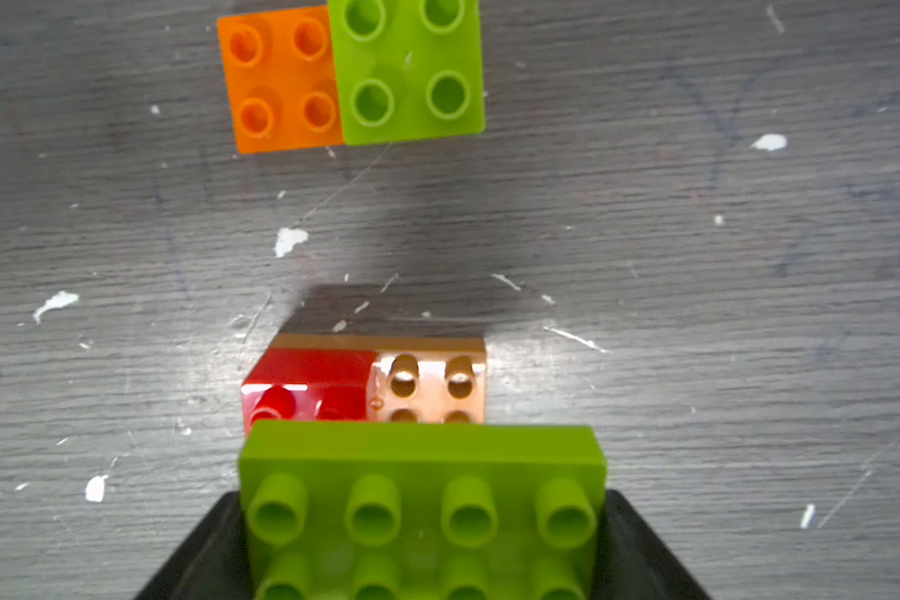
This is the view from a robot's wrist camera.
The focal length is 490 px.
Suppose the red brick at (305, 385) gets nudged to the right in the picture; would it end up more centred?
yes
A robot must reject the incorrect claim about distance to the camera. Which does it reject: the long green brick at (424, 499) is nearer or the tan brick at (431, 377) is nearer?
the tan brick is nearer
Does dragging the red brick at (305, 385) leftward take it away from the middle of the image?
yes
